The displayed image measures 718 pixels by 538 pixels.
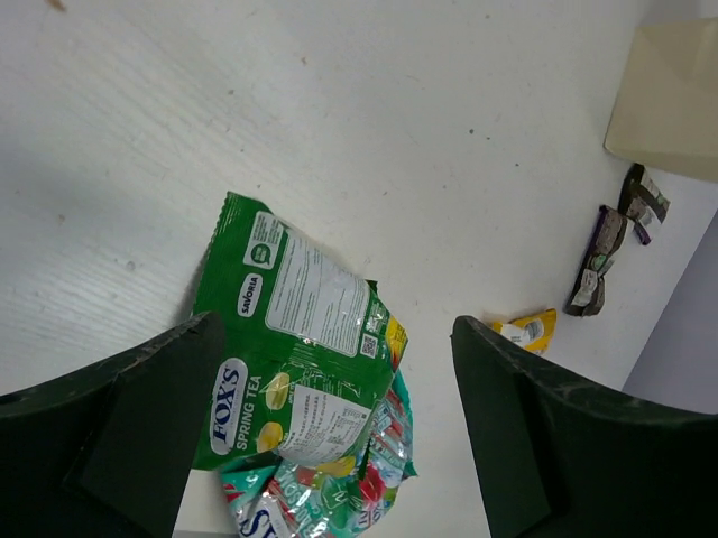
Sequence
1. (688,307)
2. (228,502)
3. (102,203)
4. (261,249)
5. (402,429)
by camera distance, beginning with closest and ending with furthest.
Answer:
(102,203)
(261,249)
(228,502)
(402,429)
(688,307)

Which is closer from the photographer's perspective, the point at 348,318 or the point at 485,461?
the point at 485,461

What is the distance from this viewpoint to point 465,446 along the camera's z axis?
1.479 feet

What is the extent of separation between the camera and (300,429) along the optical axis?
0.680ft

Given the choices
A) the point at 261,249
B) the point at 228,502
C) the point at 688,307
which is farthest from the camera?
the point at 688,307

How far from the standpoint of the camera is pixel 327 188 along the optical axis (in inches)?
10.05

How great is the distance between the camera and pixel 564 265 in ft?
1.523

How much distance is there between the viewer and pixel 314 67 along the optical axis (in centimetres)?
22.8

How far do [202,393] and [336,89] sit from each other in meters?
0.178

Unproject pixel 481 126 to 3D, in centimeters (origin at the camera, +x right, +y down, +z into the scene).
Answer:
(9.6, -10.7, 31.9)

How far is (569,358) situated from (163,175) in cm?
52.2

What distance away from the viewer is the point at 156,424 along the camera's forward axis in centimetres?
10.2

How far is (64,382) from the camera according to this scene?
0.086 metres

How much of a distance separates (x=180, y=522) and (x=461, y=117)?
0.318 meters

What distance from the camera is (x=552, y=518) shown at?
0.076 metres

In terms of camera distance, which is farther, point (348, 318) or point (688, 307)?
point (688, 307)

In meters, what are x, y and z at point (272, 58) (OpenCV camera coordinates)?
(-0.038, -0.105, 0.213)

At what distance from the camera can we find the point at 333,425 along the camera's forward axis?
22.6 cm

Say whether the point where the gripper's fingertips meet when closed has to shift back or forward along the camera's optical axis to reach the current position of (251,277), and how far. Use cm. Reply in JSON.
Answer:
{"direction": "forward", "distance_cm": 7.0}

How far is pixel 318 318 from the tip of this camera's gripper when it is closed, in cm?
7.6

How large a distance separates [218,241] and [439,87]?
173mm

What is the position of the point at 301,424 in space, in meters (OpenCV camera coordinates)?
(-0.023, 0.071, 0.208)

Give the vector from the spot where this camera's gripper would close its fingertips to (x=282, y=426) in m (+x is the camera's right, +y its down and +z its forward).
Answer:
(-0.026, 0.054, 0.052)

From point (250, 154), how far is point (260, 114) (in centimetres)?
2.0

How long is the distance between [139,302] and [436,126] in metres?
0.211

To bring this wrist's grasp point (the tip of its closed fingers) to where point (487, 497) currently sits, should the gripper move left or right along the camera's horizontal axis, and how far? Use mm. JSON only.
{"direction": "right", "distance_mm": 40}

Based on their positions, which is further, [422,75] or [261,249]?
[422,75]
